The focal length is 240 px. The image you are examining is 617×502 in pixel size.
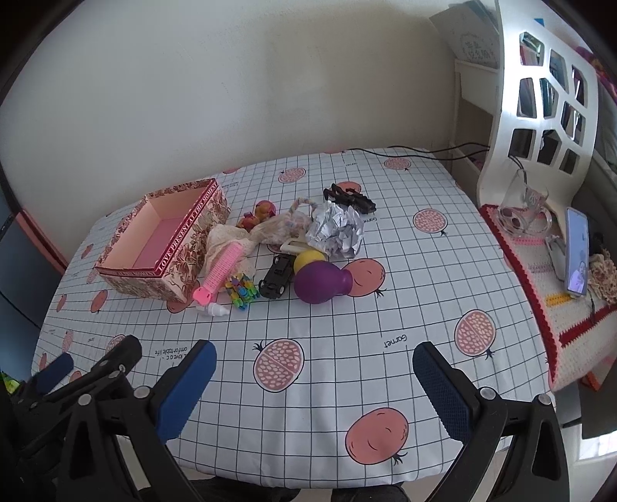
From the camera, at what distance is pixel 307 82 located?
534 mm

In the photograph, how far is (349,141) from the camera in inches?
26.24

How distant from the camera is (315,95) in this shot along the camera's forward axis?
1.849 feet

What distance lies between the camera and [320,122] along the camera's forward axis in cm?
63.0
